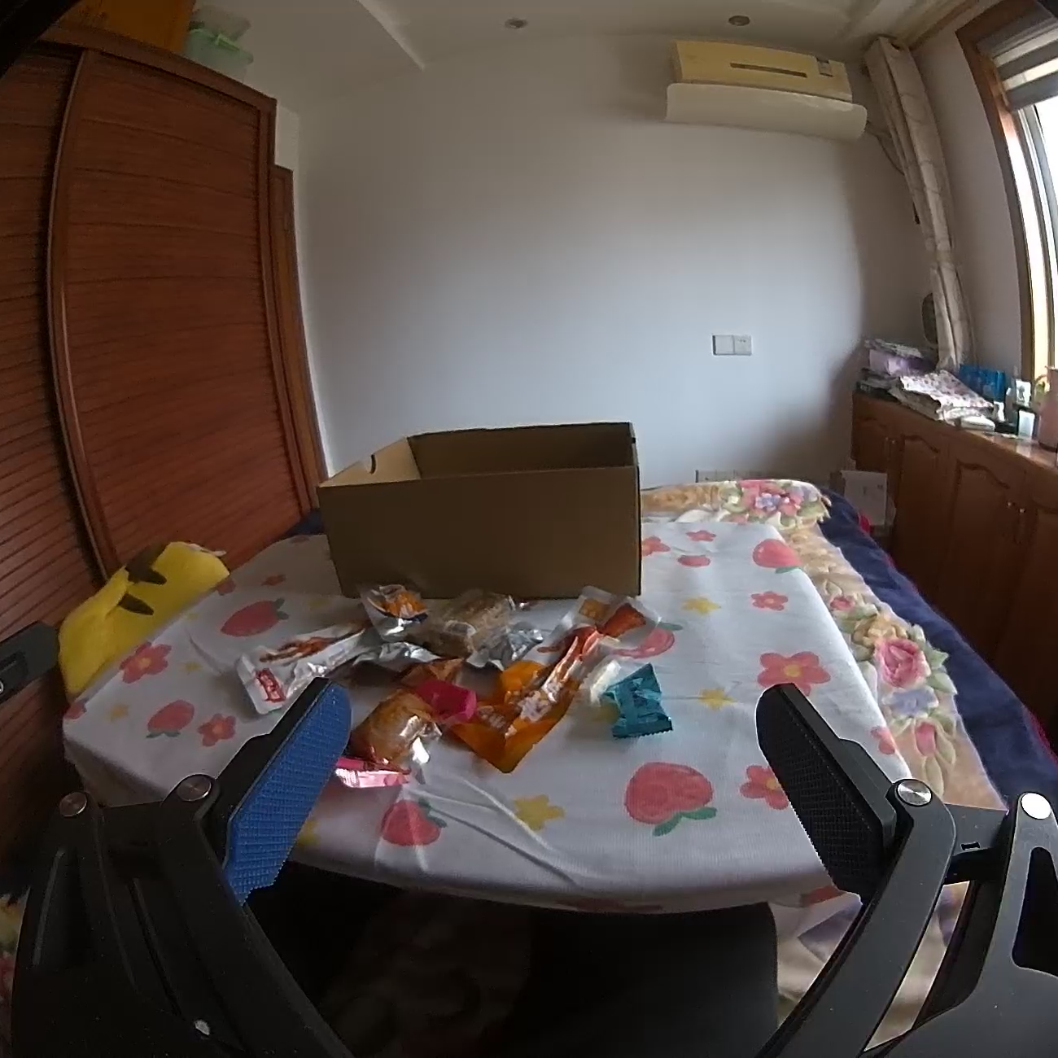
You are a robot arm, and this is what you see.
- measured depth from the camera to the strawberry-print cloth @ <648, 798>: 25 centimeters
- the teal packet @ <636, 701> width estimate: 3 centimeters
